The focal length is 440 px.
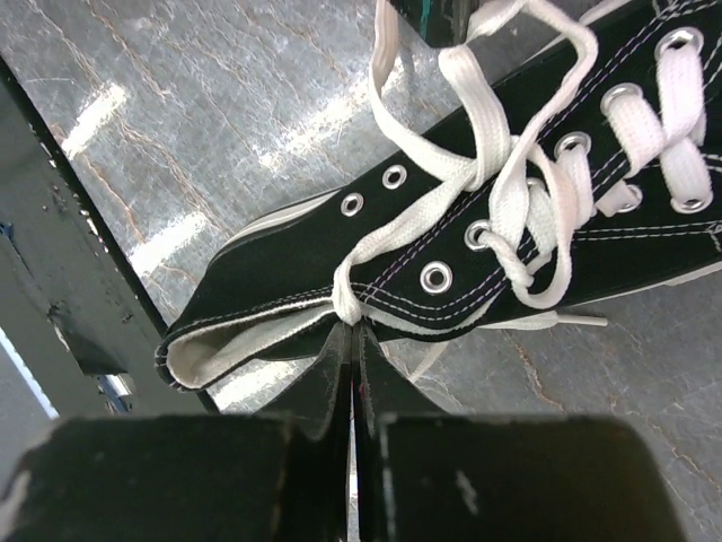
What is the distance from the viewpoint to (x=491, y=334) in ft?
0.621

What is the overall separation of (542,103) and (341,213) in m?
0.071

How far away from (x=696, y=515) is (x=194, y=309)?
0.721 feet

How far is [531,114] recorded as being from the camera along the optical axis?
0.425 feet

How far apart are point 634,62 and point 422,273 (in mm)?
79

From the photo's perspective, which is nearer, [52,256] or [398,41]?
[398,41]

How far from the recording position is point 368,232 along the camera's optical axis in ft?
0.479

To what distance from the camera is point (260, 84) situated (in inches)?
7.62

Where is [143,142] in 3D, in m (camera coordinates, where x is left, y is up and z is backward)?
(0.109, 0.065, -0.221)

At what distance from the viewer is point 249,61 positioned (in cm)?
19.2

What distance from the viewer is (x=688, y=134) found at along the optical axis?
116mm

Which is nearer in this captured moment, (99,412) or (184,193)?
(184,193)

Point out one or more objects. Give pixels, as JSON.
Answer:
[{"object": "lace strand", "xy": [345, 296]}]

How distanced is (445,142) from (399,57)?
5.4 cm

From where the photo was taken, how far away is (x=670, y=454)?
0.179 meters

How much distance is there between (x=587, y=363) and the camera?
7.08 inches

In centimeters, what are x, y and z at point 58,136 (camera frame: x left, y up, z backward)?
(16.4, 7.4, -23.8)

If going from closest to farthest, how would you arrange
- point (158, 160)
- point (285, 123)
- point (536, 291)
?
1. point (536, 291)
2. point (285, 123)
3. point (158, 160)
